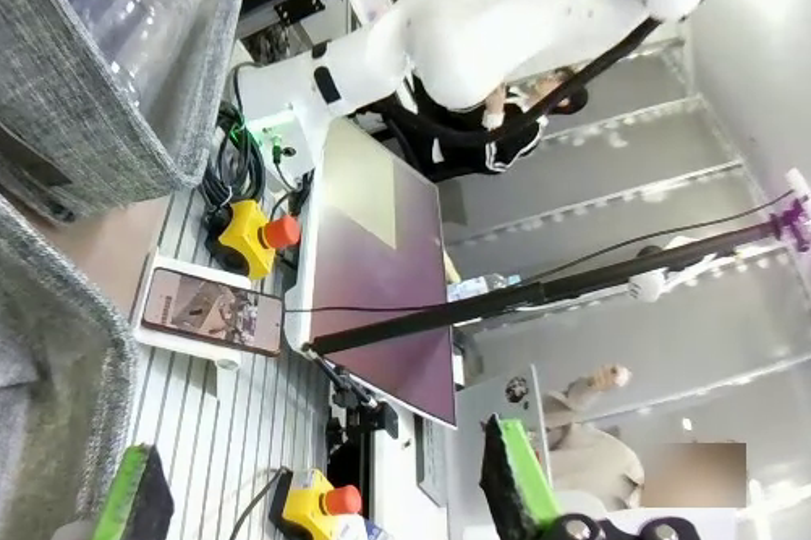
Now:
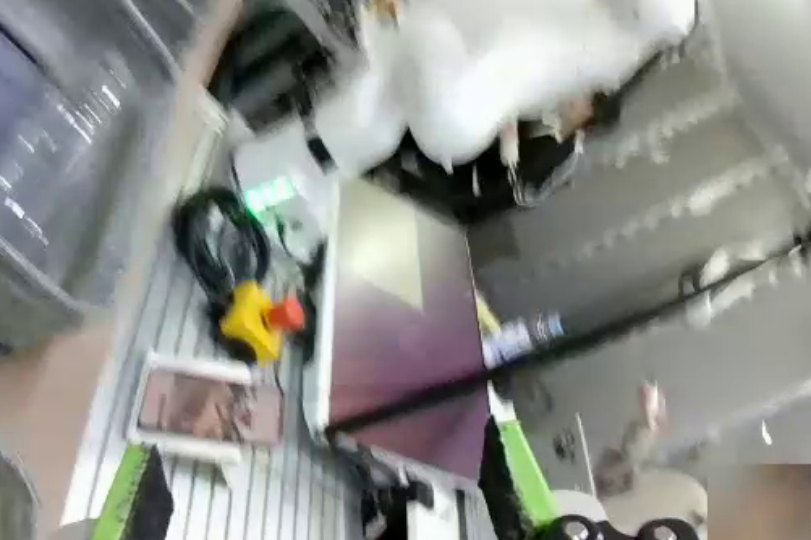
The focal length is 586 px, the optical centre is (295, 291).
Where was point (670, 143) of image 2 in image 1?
[630, 129]
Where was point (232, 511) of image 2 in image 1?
[219, 417]
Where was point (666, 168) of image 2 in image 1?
[623, 153]
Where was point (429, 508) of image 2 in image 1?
[394, 438]
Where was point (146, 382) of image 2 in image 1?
[150, 283]
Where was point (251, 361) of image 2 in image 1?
[244, 274]
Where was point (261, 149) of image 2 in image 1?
[265, 74]
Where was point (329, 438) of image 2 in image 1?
[318, 354]
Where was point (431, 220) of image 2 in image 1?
[405, 169]
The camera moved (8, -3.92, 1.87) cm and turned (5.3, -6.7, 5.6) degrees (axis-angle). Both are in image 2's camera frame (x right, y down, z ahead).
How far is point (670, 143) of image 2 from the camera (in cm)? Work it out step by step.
In image 1: (630, 129)
Lens distortion: too large to triangulate
Depth ≈ 295.6 cm
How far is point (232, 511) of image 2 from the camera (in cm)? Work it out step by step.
In image 1: (219, 417)
Lens distortion: too large to triangulate
Depth ≈ 64.8 cm
